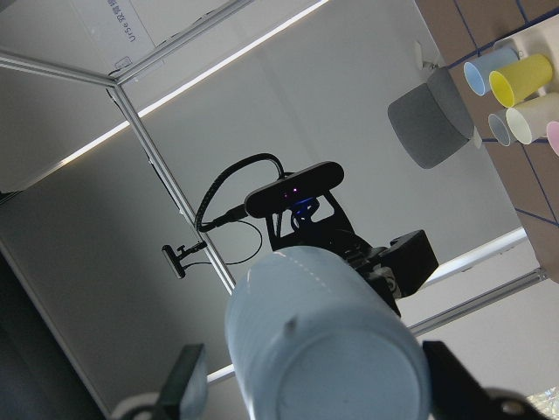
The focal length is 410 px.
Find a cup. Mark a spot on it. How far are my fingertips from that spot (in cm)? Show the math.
Where the fingertips would meet: at (311, 356), depth: about 16.0 cm
Cup: at (519, 79), depth: about 72.1 cm
Forward = object depth - fingertip depth = 72.1 - 16.0 = 56.1 cm
Right of the fingertips: about 41.2 cm
Down from the fingertips: about -29.1 cm
Distance = sqrt(forward^2 + right^2 + down^2) = sqrt(56.1^2 + 41.2^2 + (-29.1)^2) = 75.4 cm
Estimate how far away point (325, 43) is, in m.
2.350
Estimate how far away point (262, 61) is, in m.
2.420
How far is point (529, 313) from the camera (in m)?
2.314
